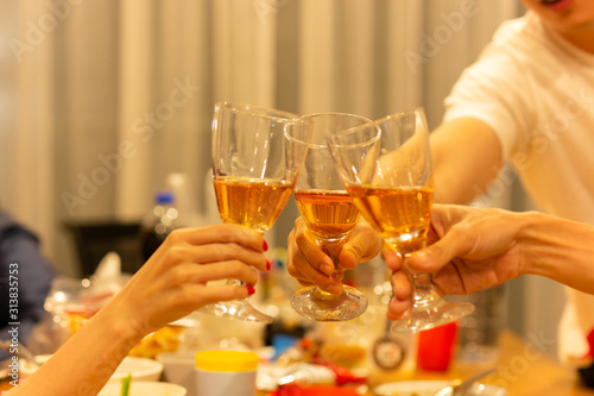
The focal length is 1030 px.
whats closer to the camera the white bowl at column 138, row 369 or the plastic bottle at column 158, row 224
=> white bowl
whats closer to the camera the red plastic cup or the yellow plastic lid
=> yellow plastic lid
whats closer to the camera point column 20, row 95 or point column 592, row 269
=> point column 592, row 269
whats closer to the camera point column 574, row 192 or point column 566, row 253
=> point column 566, row 253
